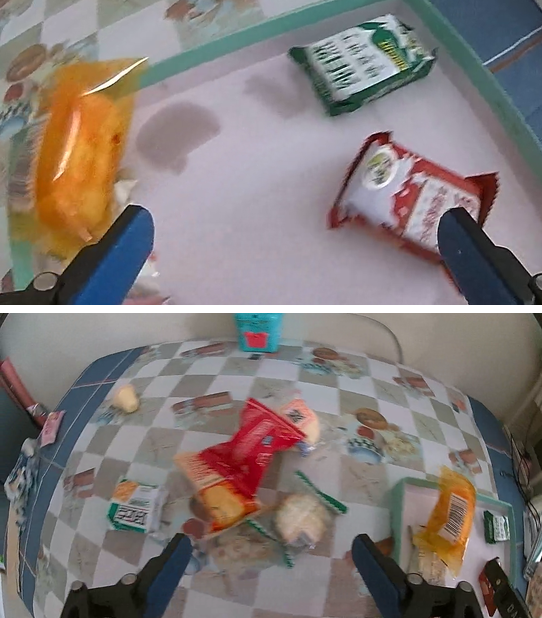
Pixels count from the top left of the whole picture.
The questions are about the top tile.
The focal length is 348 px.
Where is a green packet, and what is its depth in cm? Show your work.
Pixel: (363, 63)
Edges: (350, 27), (383, 95)
Apparent size = √((383 - 350)² + (95 - 27)²) = 76 px
True size ≈ 4.5 cm
Depth = focal length × true size / apparent size = 348 × 4.5 / 76 = 20.6 cm
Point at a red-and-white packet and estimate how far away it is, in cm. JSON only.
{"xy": [411, 198], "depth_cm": 14.9}
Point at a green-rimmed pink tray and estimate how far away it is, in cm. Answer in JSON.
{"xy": [535, 150], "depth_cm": 15.5}
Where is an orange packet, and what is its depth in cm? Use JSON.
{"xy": [84, 144], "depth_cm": 14.3}
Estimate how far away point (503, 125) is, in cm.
17.6
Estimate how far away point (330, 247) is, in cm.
16.4
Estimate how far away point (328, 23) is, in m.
0.220
